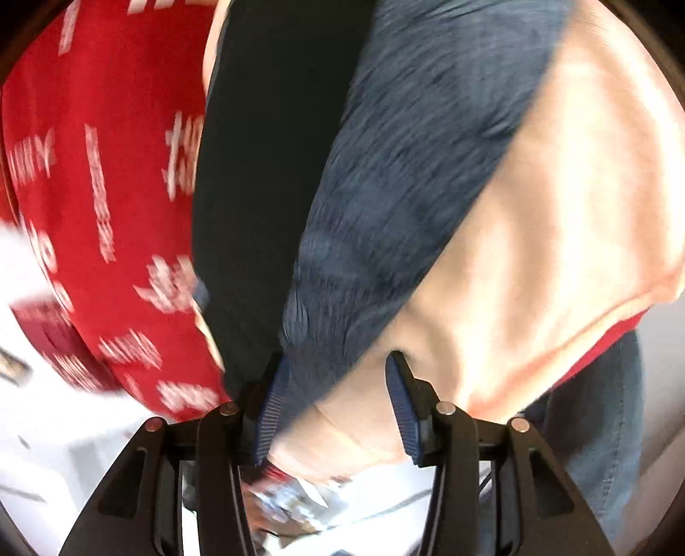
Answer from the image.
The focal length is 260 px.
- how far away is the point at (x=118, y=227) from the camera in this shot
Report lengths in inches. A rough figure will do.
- 15 inches
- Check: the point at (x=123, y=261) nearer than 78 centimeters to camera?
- yes
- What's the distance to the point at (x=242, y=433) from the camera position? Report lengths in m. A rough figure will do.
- 0.07 meters
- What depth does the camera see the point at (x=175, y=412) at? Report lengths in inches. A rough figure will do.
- 47 inches
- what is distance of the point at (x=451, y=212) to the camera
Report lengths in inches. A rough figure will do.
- 3 inches
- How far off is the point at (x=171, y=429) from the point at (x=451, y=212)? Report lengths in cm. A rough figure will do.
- 12 centimeters
